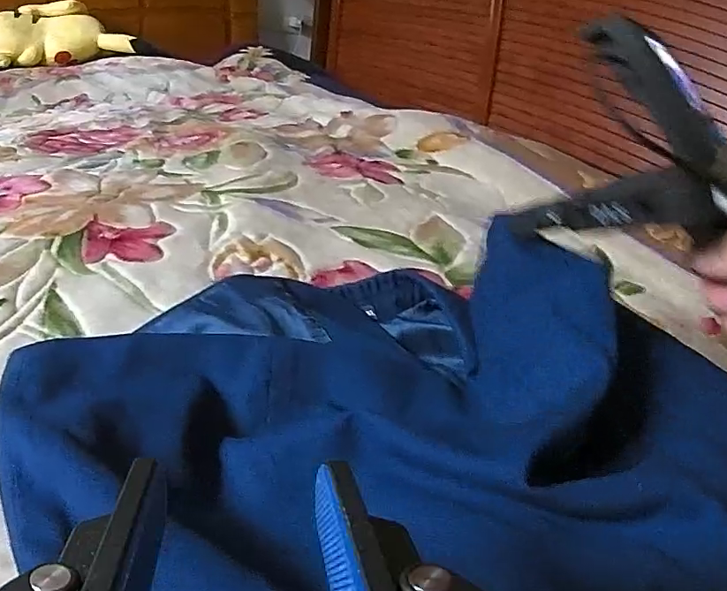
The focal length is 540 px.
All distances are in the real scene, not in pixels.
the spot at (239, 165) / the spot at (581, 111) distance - 671 millimeters.
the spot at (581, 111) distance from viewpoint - 946 millimeters.
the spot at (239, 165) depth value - 665 millimeters.
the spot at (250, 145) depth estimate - 735 millimeters.
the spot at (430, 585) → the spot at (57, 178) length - 644 millimeters.
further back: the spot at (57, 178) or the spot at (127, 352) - The spot at (57, 178).
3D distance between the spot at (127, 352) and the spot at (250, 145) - 556 millimeters.
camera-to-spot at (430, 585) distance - 75 millimeters.
